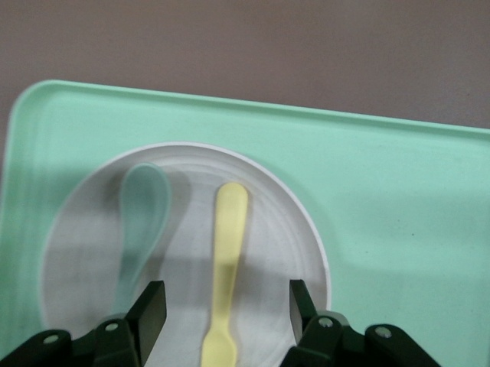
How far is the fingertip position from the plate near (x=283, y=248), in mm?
65 mm.
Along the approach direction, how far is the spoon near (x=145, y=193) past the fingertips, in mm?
49 mm.
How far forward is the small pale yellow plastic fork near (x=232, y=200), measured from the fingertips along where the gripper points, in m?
0.051 m.
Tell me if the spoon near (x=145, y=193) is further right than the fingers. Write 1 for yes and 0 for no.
0
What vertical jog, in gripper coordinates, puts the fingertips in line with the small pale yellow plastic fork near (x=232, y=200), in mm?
Up by 43 mm.
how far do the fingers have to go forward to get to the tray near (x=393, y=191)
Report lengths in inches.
2.0 in.
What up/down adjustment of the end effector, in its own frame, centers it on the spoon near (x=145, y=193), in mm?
Up by 49 mm.
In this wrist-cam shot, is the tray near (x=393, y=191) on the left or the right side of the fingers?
Right.
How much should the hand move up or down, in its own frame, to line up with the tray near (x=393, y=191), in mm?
Up by 49 mm.
